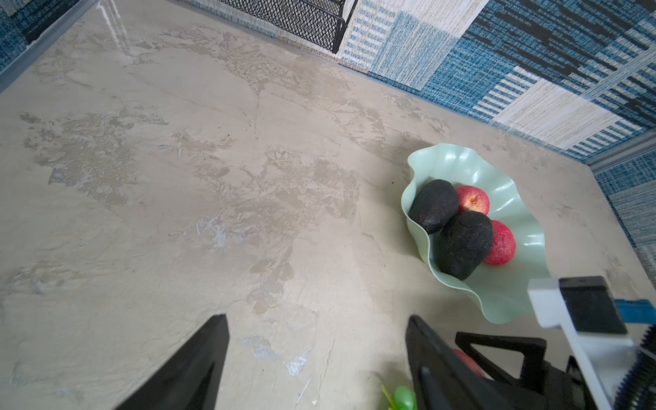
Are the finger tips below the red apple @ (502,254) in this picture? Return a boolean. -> true
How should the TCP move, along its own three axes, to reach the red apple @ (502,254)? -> right by 24.9 centimeters, down by 11.0 centimeters, forward by 17.6 centimeters
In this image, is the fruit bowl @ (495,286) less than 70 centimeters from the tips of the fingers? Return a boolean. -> true
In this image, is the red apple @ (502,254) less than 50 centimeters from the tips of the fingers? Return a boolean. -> true
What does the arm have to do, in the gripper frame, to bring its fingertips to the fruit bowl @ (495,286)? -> right by 25.4 centimeters, down by 16.0 centimeters, forward by 17.1 centimeters
